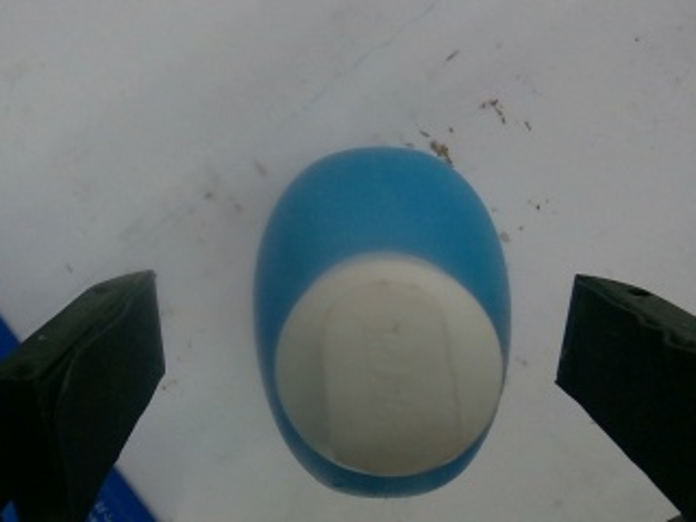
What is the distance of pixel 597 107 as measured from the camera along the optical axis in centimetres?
24.3

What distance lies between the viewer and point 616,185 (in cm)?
24.8

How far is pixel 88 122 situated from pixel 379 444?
0.831ft

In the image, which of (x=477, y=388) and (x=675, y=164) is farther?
(x=675, y=164)

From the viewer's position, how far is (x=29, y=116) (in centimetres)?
24.5

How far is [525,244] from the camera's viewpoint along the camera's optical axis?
0.253 meters

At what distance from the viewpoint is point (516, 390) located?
0.866ft

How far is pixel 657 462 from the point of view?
0.256 feet

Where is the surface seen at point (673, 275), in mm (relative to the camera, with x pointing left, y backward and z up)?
(-166, -254, -7)

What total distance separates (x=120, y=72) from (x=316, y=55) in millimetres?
106

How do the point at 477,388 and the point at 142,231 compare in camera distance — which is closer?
the point at 477,388

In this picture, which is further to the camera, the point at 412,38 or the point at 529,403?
the point at 529,403

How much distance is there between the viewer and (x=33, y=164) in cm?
24.9

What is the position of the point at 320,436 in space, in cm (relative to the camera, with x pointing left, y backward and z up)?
(0.4, -6.6, -2.4)

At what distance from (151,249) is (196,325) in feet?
0.163

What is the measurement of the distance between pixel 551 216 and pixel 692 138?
7.5 cm

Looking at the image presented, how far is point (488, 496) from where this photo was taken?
0.273 metres

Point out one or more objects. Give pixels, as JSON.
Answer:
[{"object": "bottle", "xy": [383, 218]}]
